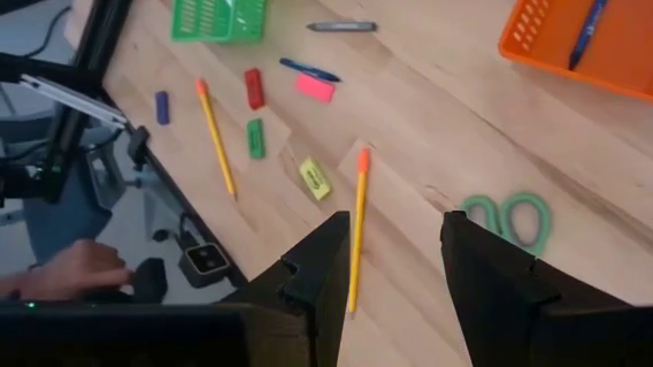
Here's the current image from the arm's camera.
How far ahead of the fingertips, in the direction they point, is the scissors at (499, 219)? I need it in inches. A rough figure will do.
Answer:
Approx. 7 in
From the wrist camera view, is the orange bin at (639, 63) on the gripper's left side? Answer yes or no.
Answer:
No
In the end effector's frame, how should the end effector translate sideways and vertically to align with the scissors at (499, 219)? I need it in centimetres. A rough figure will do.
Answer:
Right: 11 cm, down: 10 cm
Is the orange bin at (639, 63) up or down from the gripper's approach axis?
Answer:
Up
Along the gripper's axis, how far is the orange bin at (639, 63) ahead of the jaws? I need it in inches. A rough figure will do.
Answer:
Approx. 7 in
